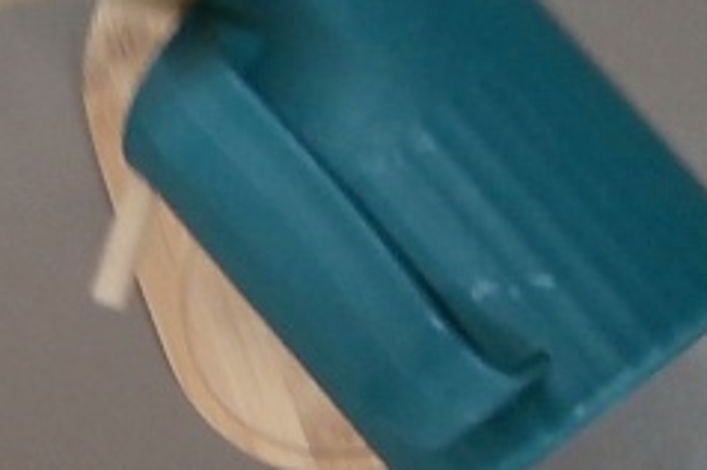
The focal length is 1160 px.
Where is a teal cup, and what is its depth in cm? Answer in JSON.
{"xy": [369, 123], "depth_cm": 18.1}
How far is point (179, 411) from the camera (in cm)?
46.8
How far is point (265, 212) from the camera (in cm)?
18.1
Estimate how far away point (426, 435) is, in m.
0.18
